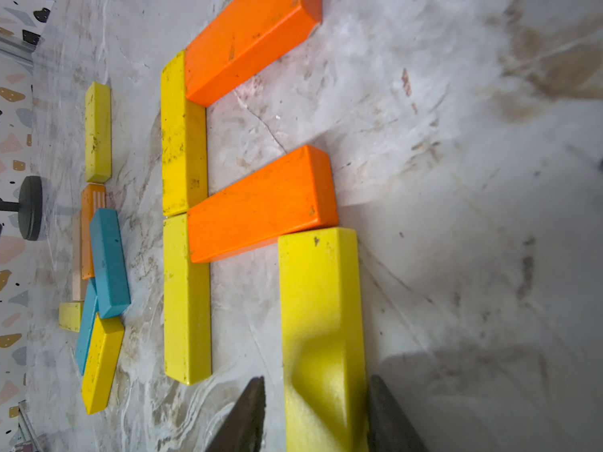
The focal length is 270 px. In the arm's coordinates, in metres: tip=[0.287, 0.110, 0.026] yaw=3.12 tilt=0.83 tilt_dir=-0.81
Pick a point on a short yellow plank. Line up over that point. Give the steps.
Short yellow plank: at (320, 291)
Spot straight below the gripper: (317, 392)
Gap right in the picture ≈ 0.003 m
Gap up in the picture ≈ 0.033 m
Picture right, in the arm's axes = (cos(yaw), sin(yaw)) = (cos(3.12), sin(3.12)) = (-1.000, 0.022)
Picture up, in the arm's axes = (-sin(yaw), cos(yaw)) = (-0.022, -1.000)
Move = gap right × picture right + gap up × picture up = 0.003 × (-1.000, 0.022) + 0.033 × (-0.022, -1.000) = (-0.004, -0.033) m
Goal = tip + move = (0.287, 0.110) + (-0.004, -0.033) = (0.283, 0.077) m
Length of the move = √((-0.004)² + (-0.033)²) = 0.033 m
Already lined up (within 0.02 m)? 0.033 ≥ 0.02, so no
